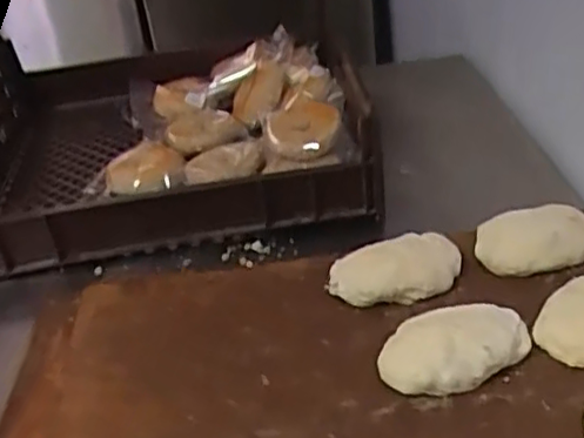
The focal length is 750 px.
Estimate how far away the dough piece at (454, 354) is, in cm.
71.1
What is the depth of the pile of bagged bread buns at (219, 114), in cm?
106.0
